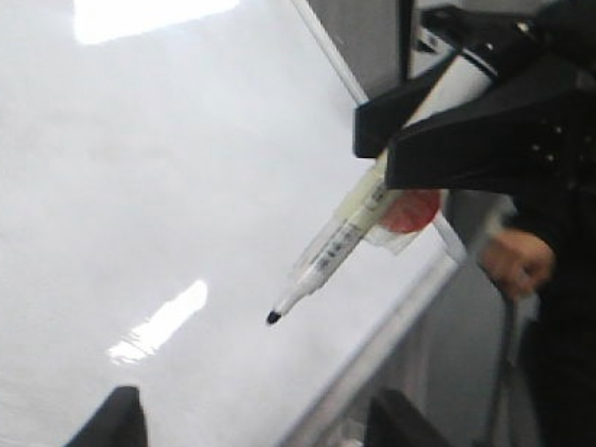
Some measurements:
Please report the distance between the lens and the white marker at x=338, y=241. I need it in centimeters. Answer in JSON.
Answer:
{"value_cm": 28.3}
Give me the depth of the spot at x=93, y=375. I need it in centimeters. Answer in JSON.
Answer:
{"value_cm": 35.8}
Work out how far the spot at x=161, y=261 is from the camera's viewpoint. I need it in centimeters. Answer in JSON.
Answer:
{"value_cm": 42.0}
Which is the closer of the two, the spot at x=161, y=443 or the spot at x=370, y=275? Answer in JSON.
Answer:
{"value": "spot at x=161, y=443"}
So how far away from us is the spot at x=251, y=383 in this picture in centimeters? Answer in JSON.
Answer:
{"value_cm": 43.3}
